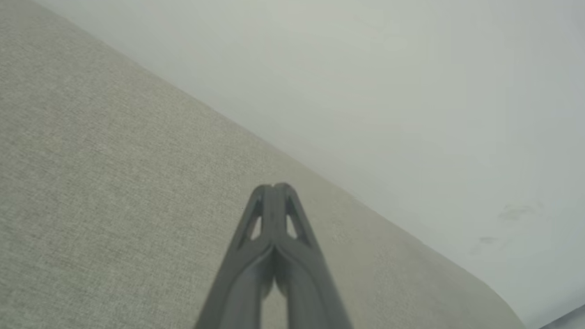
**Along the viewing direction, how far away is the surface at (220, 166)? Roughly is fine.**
34 cm.

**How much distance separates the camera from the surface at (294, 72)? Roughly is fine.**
61 cm.

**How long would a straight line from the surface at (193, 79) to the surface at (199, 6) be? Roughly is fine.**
12 cm.

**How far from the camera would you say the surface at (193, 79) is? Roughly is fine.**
62 cm.

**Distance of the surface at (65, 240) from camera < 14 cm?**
No.

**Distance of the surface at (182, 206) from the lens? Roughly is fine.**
27 cm.

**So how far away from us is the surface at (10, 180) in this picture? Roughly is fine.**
20 cm.

